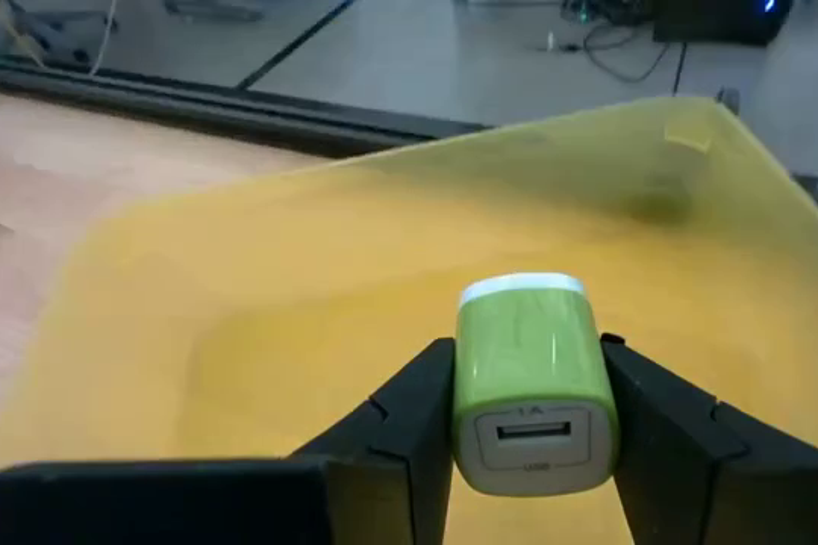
(1) Planning a pinch grasp on the small green USB charger block: how wide is it? Answer in millimetres. A rough figure will do. Just the number.
Solution: 26
(2) Which of the yellow tray or the small green USB charger block is the shorter distance from the camera?
Solution: small green USB charger block
(3) Please compute the straight-line distance between the small green USB charger block near (530, 377) and the yellow tray near (217, 288). Answer in millimetres. A rough figure will do. Just the number.
Solution: 192
(4) What is the longest measurement of the small green USB charger block? Answer in millimetres. A rough figure will do. Just the number.
Solution: 42
